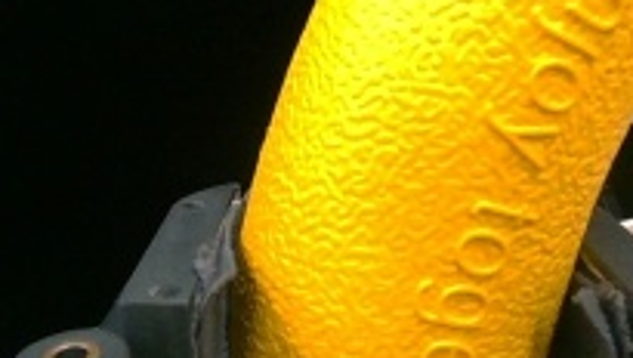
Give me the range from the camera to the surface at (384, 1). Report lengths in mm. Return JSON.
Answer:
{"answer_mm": 72}
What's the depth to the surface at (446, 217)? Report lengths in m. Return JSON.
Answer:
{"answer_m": 0.072}
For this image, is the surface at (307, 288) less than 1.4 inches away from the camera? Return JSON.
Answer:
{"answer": false}
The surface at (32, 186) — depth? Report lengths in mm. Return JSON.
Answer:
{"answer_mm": 1175}
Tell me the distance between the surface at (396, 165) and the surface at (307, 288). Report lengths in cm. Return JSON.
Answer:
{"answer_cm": 1.8}
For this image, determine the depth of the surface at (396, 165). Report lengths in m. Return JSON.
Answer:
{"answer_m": 0.073}
